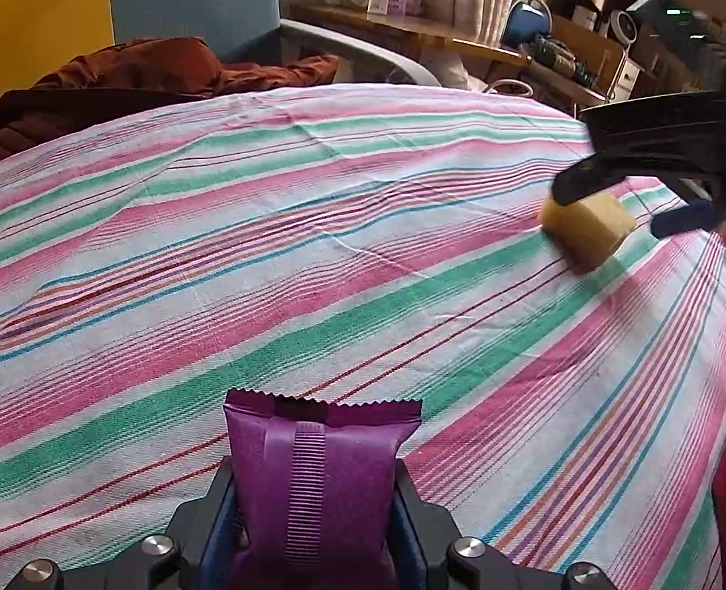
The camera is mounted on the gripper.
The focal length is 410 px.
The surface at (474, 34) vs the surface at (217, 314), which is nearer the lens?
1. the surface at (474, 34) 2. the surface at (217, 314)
2
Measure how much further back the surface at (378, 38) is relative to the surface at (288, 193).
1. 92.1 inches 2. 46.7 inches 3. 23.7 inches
3
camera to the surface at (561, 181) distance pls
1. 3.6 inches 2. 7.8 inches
2
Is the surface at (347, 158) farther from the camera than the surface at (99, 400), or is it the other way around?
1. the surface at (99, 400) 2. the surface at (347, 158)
2
